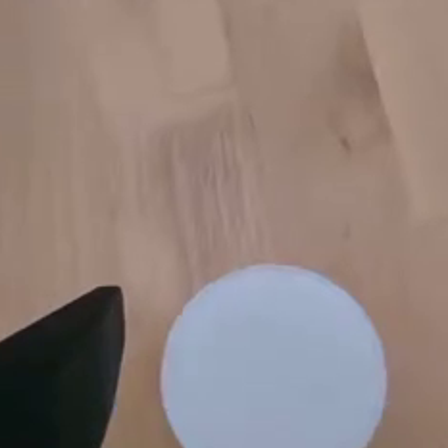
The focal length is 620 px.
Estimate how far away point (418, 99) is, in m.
0.210
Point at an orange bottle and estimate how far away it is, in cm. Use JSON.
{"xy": [273, 377], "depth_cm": 12.1}
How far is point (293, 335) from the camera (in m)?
0.123
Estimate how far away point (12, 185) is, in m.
0.197
